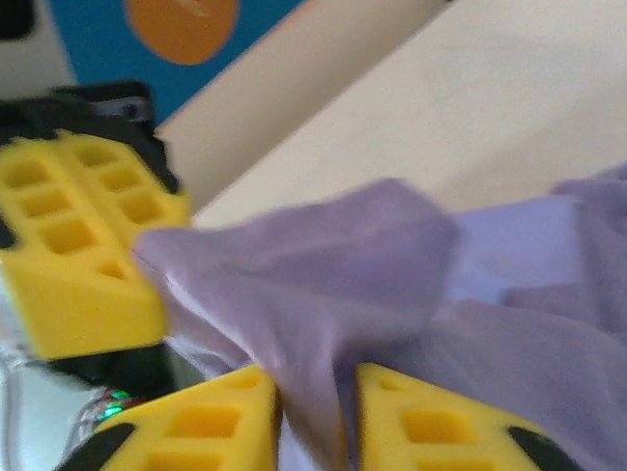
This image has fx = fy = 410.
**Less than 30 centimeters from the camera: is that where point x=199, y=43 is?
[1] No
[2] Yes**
1

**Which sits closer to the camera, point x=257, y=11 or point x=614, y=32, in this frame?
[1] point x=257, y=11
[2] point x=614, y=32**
2

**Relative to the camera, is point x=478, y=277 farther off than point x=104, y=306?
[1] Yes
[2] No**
1

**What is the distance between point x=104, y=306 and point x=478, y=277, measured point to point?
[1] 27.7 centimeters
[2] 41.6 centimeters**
1

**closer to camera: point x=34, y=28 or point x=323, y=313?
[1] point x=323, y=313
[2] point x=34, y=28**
1

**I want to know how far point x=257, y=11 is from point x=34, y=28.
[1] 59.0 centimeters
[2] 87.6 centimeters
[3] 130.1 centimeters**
1

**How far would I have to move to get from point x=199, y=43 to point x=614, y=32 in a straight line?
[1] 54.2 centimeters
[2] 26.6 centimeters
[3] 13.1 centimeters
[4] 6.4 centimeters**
1

